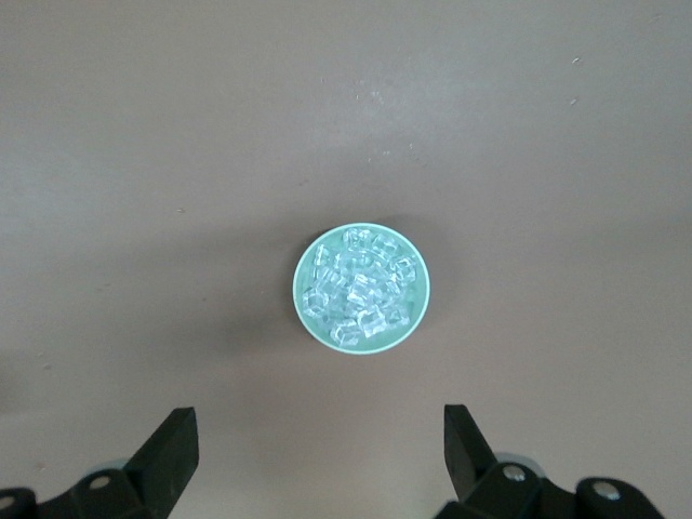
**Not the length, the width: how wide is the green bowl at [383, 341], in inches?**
roughly 5.3 in

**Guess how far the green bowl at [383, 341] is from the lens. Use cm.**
roughly 42.7 cm

